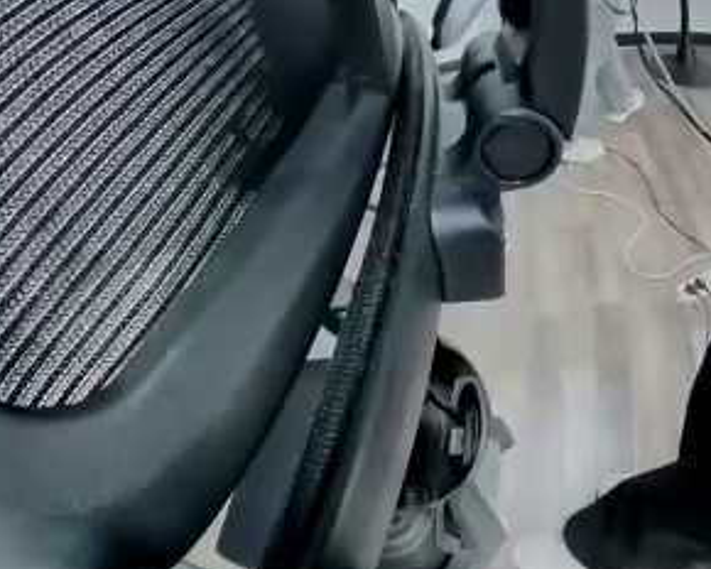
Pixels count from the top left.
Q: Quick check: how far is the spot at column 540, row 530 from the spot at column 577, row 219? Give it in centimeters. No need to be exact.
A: Somewhere around 103 cm.
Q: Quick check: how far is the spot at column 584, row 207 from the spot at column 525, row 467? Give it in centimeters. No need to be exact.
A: Somewhere around 95 cm.
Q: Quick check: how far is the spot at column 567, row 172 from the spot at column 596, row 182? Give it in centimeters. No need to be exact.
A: Somewhere around 12 cm.
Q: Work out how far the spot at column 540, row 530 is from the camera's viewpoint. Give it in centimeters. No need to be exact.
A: Roughly 74 cm from the viewpoint.
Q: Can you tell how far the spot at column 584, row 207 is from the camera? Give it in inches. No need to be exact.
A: That's 52 in.
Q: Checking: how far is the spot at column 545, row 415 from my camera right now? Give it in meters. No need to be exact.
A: It's roughly 0.92 m from the lens.
